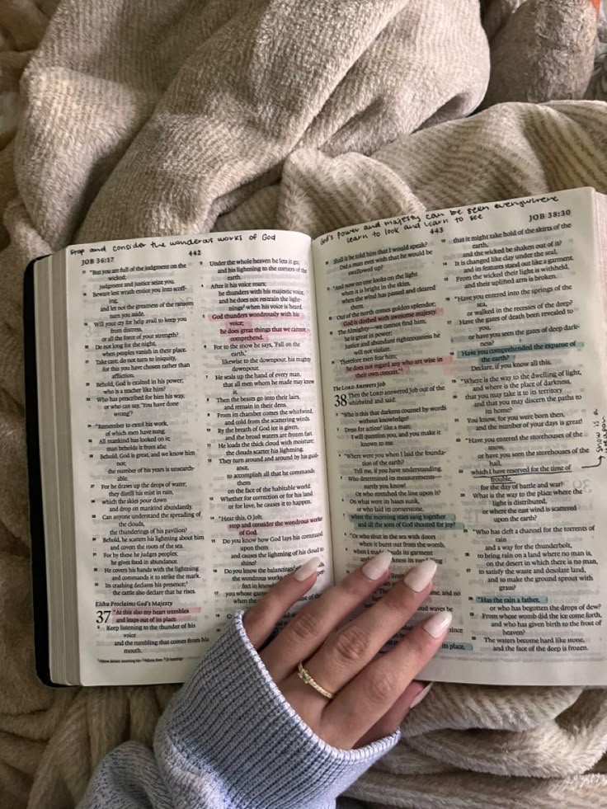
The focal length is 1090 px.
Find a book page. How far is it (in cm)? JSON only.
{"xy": [189, 442], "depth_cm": 49.6}
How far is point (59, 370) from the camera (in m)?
0.507
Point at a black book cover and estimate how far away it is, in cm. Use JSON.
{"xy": [36, 480], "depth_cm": 51.0}
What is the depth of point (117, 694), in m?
0.504
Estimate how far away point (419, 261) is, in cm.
49.0
